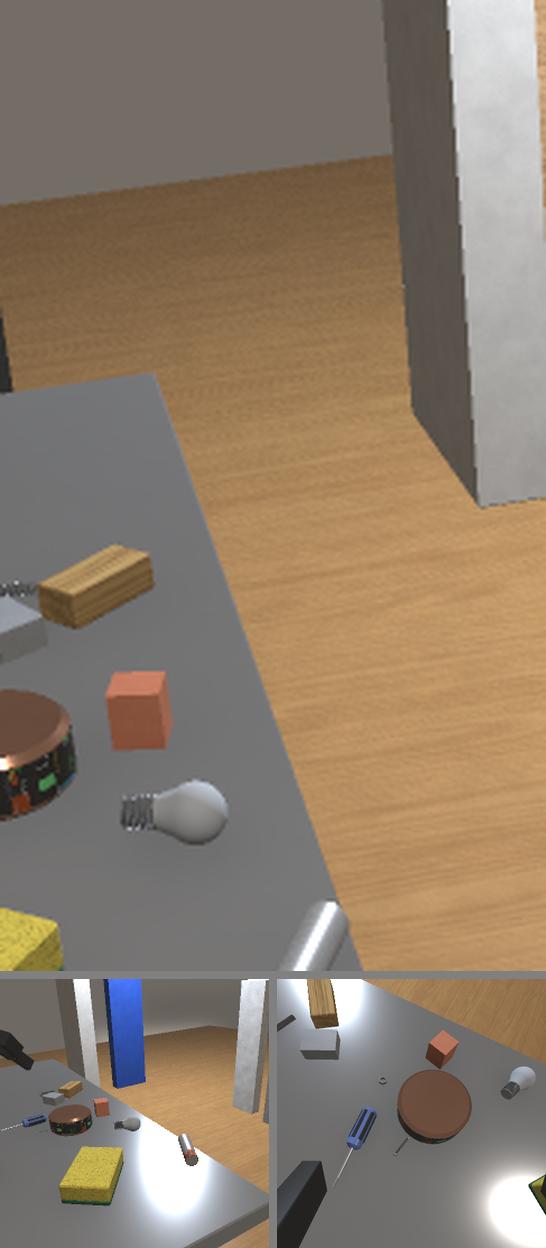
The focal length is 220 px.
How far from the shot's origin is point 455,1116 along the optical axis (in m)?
0.24

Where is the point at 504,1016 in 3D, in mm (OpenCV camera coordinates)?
(562, -586, 1343)

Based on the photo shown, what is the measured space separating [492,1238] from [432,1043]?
23.3 cm

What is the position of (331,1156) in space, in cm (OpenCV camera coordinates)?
(-9.0, 4.8, 25.2)

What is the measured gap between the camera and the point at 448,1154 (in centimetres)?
26.4

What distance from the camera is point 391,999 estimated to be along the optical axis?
1.125ft

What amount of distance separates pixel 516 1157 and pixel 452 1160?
79 millimetres

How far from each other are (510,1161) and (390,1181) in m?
0.14

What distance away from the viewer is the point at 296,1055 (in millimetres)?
294

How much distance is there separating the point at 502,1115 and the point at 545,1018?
4.654 ft

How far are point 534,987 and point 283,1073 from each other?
1718 mm

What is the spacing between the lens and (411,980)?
1381mm

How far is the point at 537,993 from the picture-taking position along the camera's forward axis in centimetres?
143.9

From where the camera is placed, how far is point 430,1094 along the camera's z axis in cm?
25.1

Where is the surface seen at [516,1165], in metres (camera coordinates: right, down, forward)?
(0.126, 0.062, 0.267)

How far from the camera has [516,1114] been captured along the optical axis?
29.1 centimetres

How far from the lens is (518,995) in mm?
1419
